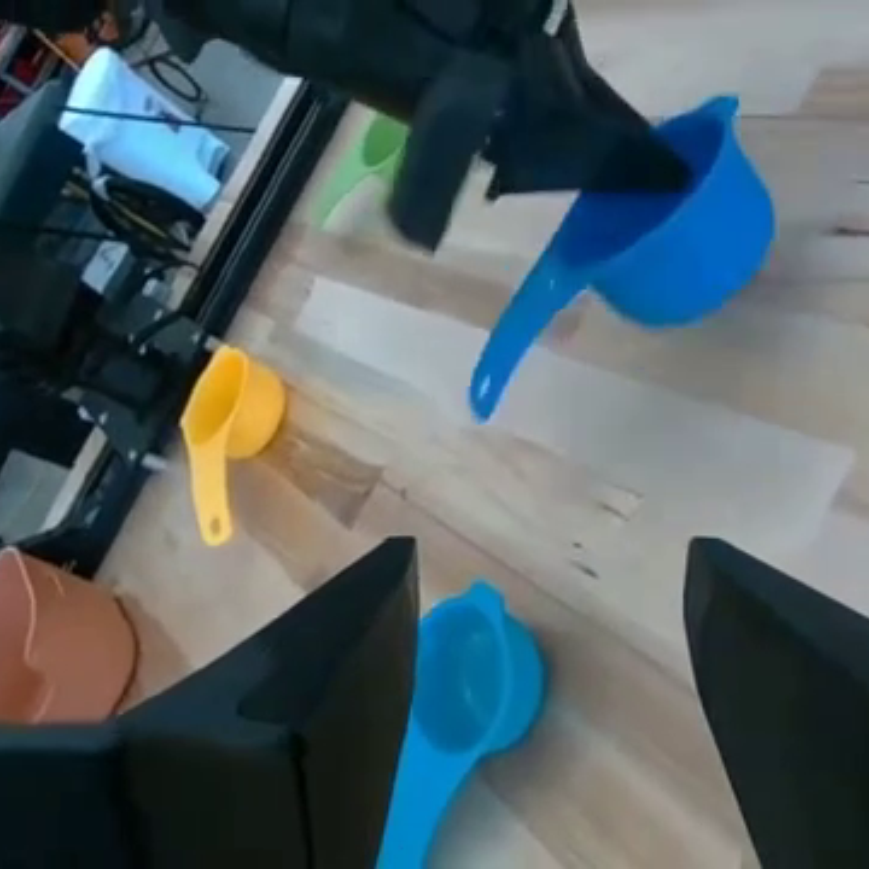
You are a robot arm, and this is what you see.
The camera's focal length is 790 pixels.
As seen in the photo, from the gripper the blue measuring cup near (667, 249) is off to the right.
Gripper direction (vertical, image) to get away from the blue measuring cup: down.
